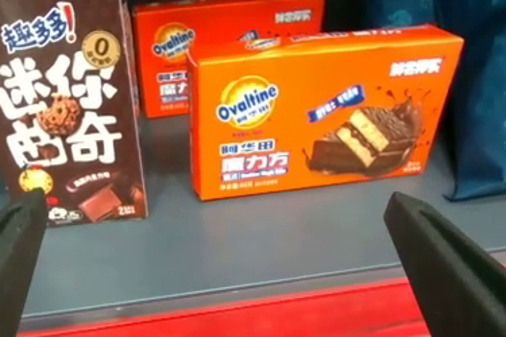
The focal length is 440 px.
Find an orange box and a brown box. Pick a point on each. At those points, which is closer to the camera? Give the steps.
Orange box: pixel (317, 104), depth ~ 28.3 cm
Brown box: pixel (42, 27), depth ~ 22.5 cm
Compare the depths: 22.5 < 28.3
Closer: brown box
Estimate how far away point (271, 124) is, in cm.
28.5
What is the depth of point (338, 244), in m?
0.275
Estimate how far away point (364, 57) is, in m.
0.269
